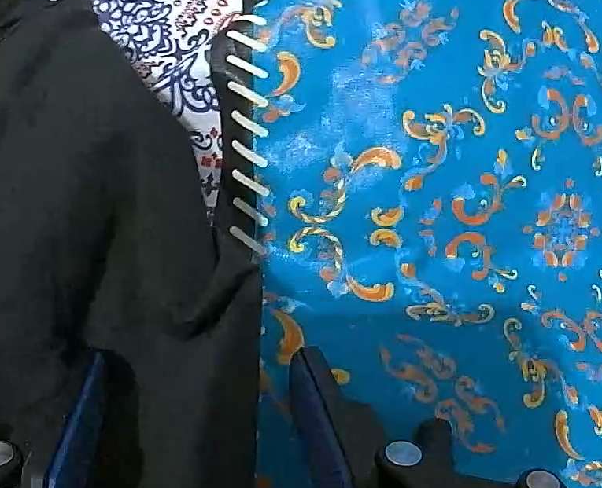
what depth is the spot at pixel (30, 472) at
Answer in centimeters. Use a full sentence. The camera is separated from the spot at pixel (30, 472) by 7cm.
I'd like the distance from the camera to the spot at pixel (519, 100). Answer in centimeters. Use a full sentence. From the lens, the spot at pixel (519, 100) is about 16cm away.
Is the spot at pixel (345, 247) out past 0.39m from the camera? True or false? false
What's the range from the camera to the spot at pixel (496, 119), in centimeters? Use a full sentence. The spot at pixel (496, 119) lies at roughly 16cm from the camera.
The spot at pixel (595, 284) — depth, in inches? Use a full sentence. The spot at pixel (595, 284) lies at roughly 7in from the camera.
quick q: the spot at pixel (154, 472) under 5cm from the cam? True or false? false
